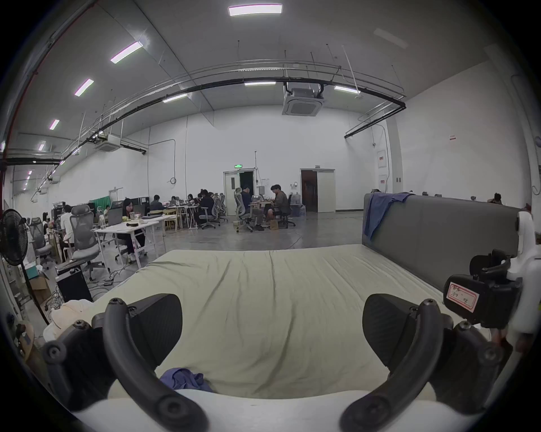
* **point <184, 278> depth beyond point <356, 333>:** 47 centimetres
* **closer one (point <220, 179>, point <374, 122>):** point <374, 122>
* **range to point <364, 185>:** 734 centimetres
